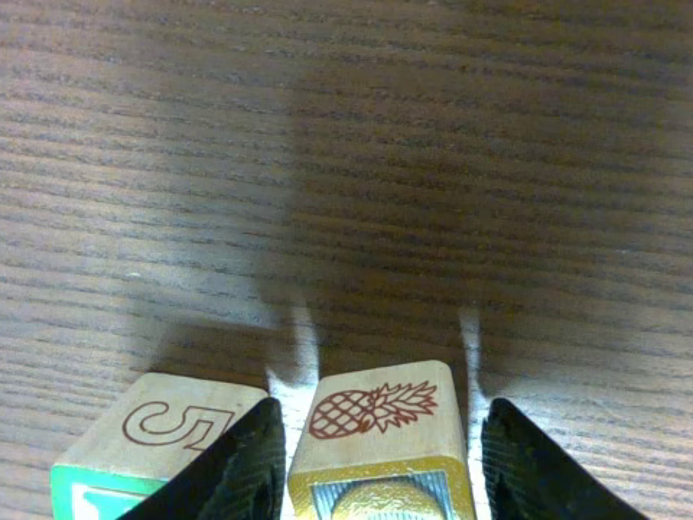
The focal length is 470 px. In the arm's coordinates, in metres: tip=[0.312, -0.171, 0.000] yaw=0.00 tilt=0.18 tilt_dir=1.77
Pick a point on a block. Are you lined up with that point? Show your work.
Block: at (380, 460)
Spot straight below the gripper: (374, 426)
Error right in the picture ≈ 0.001 m
Error up in the picture ≈ 0.007 m (measured parallel to the ground, though from here the point appears below the landing spot)
Picture right, in the arm's axes = (cos(yaw), sin(yaw)) = (cos(0.00), sin(0.00)) = (1.000, 0.000)
Picture up, in the arm's axes = (-sin(yaw), cos(yaw)) = (0.000, 1.000)
Move = error right * picture right + error up * picture up = 0.001 * (1.000, 0.000) + 0.007 * (0.000, 1.000) = (0.001, 0.007) m
Target = tip + move = (0.312, -0.171) + (0.001, 0.007) = (0.313, -0.164) m
Distance to move = sqrt(0.001^2 + 0.007^2) = 0.007 m
Lined up (within 0.02 m)? 0.007 < 0.02, so yes
